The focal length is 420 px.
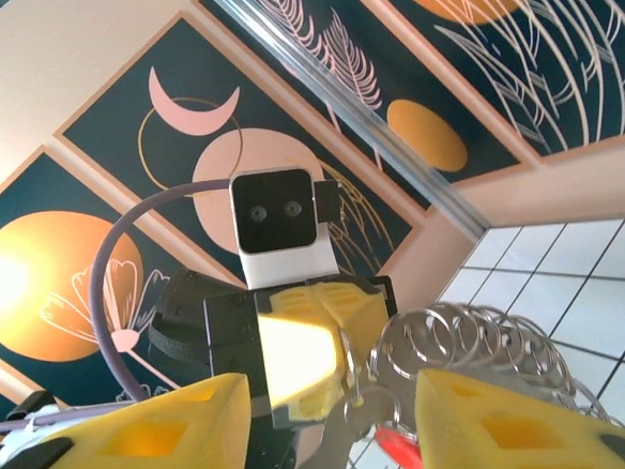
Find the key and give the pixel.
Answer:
(400, 454)

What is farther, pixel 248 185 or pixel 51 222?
pixel 51 222

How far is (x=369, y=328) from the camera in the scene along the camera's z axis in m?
0.14

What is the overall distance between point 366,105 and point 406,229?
0.26m

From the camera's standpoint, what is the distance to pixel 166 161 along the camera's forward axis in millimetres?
781

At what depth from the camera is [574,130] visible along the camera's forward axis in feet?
1.72

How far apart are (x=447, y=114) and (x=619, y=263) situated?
328mm

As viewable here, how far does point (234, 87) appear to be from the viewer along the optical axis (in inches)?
31.90

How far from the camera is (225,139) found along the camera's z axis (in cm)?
80.5

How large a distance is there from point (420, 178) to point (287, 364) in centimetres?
77.0

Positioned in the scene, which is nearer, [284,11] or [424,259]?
[284,11]

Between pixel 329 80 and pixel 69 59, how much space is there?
0.47 metres

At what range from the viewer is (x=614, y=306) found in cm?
46.8

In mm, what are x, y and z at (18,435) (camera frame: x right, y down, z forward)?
(-238, 162, 344)

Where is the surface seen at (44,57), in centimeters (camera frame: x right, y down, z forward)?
(-46.5, -30.7, 73.9)

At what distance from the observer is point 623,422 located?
37.6cm

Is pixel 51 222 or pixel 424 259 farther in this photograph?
pixel 424 259

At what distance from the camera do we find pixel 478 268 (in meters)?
0.77
